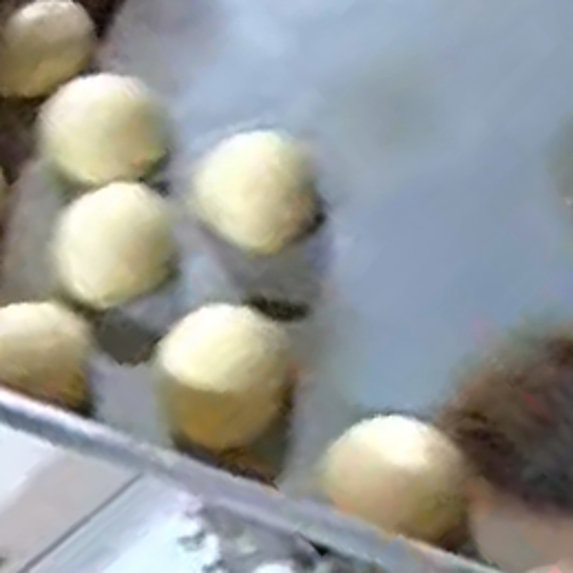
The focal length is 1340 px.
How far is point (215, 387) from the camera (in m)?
0.539
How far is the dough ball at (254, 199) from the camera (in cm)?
59.4
